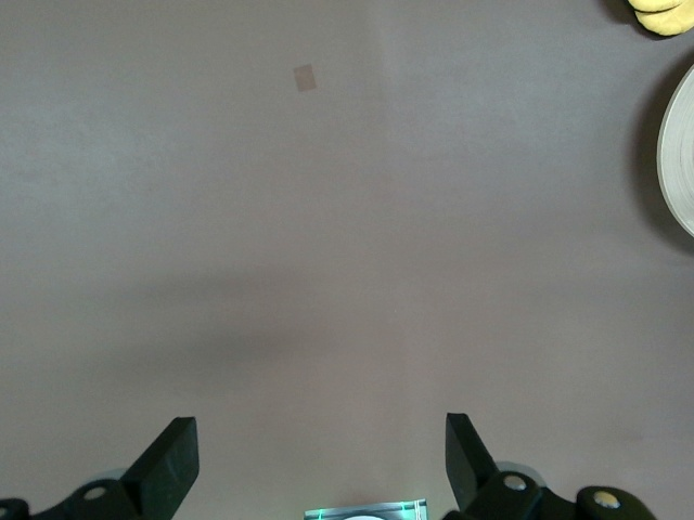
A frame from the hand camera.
Report the depth value at the spot at pixel (131, 391). A rough figure will do. Reply in plain English.

The distance between the lens and the spot at pixel (131, 391) is 62cm.

how far is the spot at pixel (342, 231) from the spot at pixel (315, 104) in real life
A rough figure will do. Reply in plain English.

The real-world distance between the spot at pixel (315, 104) and the spot at pixel (342, 231) is approximately 17cm.

Based on this photo, what's the distance between the spot at pixel (297, 495) and the spot at pixel (339, 427)? A rough figure will do. Reply in plain English.

Straight-line distance, the spot at pixel (297, 495) to the spot at pixel (339, 427): 14cm.

How far does the camera sit from the spot at pixel (342, 231)? A rough figure will do. Reply in plain English.

Relative to the camera, the spot at pixel (342, 231) sits at a depth of 57cm.

Is the spot at pixel (315, 104) more in the foreground than the spot at pixel (677, 443)? Write 1 for yes and 0 for no.

1

Is distance camera to the spot at pixel (297, 495) smaller than 30cm? Write 1 for yes and 0 for no.

0

Is the spot at pixel (339, 427) out past 80cm from the camera? Write 1 for yes and 0 for no.

0

What's the distance from my viewpoint to the spot at pixel (346, 219)? A rough figure will do. Reply in plain English.

In camera coordinates, the spot at pixel (346, 219) has a depth of 57cm.

